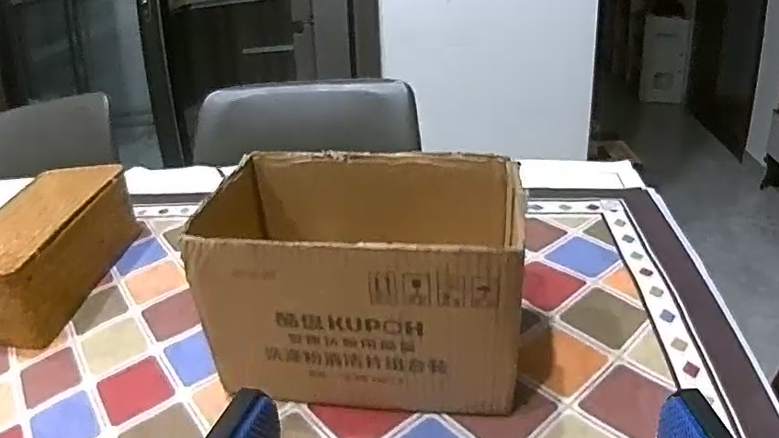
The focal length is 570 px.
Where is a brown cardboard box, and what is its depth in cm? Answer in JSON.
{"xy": [360, 281], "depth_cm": 35.4}
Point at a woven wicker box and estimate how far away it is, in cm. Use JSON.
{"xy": [34, 260], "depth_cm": 43.9}
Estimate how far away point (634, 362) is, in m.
0.468
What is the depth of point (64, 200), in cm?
53.9
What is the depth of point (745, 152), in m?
2.741
